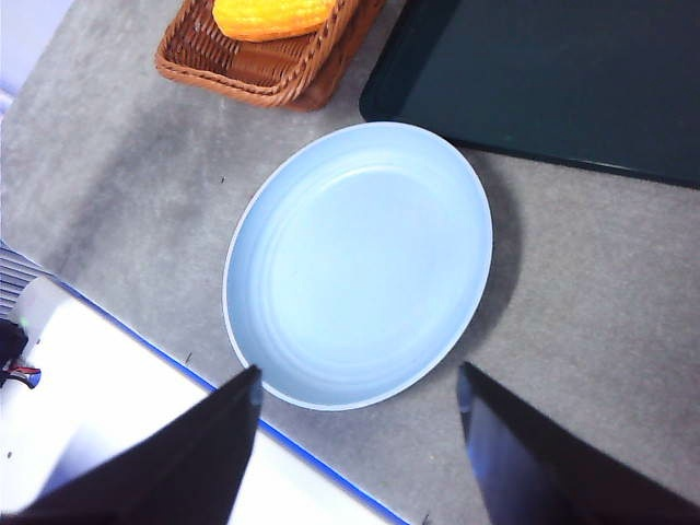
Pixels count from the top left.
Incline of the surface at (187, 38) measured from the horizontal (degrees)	70
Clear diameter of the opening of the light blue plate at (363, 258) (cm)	18.8
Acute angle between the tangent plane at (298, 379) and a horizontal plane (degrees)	41
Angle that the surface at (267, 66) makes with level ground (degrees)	1
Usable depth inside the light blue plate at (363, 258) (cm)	2.3
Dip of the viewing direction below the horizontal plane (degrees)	55
